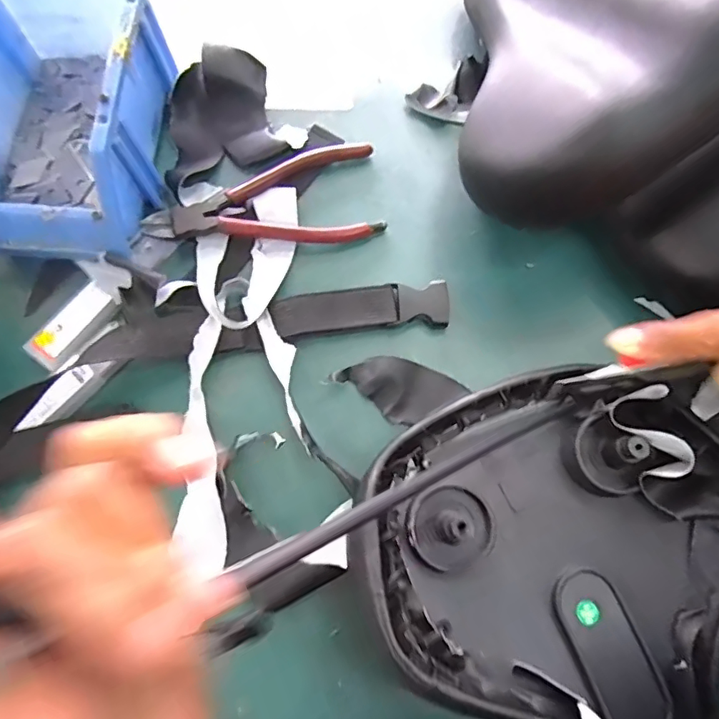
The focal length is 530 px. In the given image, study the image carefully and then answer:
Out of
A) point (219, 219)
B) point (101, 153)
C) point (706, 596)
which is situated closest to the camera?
point (706, 596)

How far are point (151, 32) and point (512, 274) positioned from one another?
0.278 metres

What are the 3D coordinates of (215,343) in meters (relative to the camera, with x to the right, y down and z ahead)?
(-0.088, -0.010, 0.323)

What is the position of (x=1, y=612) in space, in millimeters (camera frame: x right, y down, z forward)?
(-72, 51, 107)

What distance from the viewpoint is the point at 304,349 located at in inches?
12.74

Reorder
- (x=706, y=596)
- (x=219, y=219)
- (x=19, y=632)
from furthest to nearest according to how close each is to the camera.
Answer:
(x=219, y=219) > (x=706, y=596) > (x=19, y=632)

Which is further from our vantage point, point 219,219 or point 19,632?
point 219,219

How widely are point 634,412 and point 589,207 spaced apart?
0.108 m

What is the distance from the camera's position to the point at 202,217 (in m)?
0.340

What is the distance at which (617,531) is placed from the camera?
255mm

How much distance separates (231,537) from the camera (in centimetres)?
29.5

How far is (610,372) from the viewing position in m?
0.257

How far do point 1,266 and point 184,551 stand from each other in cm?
23.4

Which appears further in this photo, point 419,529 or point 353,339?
point 353,339

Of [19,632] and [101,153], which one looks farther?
[101,153]

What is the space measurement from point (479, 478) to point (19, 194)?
35.1 centimetres

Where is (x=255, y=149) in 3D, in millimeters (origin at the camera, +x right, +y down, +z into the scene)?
(-72, -145, 364)

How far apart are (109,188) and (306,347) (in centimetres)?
14.4

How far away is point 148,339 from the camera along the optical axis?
0.311 m

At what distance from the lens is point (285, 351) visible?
12.63 inches

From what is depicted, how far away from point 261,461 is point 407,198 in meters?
0.201

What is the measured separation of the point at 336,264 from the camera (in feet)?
1.145

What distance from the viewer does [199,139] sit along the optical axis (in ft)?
1.226
